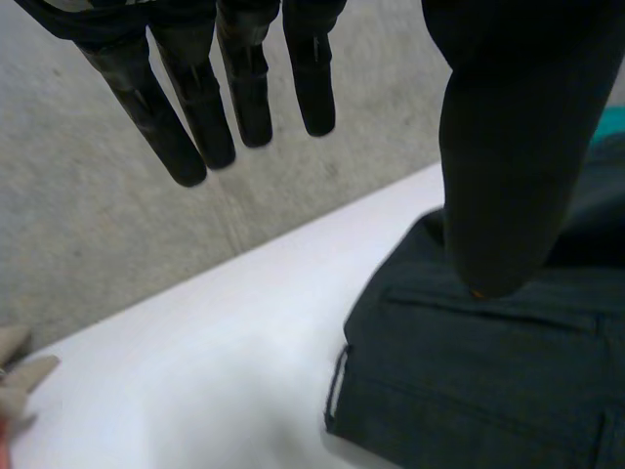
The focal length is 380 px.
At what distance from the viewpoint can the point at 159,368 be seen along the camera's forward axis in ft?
1.261

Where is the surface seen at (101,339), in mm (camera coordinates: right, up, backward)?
(-270, -129, -483)

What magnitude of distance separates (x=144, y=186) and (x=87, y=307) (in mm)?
185

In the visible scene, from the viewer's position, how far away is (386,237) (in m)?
0.515

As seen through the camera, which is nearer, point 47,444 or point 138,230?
point 47,444

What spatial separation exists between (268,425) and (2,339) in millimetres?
378

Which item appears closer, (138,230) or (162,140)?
(162,140)

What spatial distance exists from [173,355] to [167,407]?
8.2cm

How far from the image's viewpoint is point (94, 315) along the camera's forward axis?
0.532 m

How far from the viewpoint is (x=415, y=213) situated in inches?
22.30

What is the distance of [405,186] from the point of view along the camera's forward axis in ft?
2.361

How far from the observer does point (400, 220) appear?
0.559 m

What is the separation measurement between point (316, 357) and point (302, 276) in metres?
0.166

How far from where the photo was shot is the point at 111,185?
518 millimetres

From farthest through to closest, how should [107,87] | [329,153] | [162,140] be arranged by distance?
[329,153]
[107,87]
[162,140]

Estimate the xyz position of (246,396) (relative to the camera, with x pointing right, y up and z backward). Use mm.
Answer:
(-54, -129, -311)

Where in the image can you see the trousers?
(469, 381)

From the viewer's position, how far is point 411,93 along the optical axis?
2.495ft
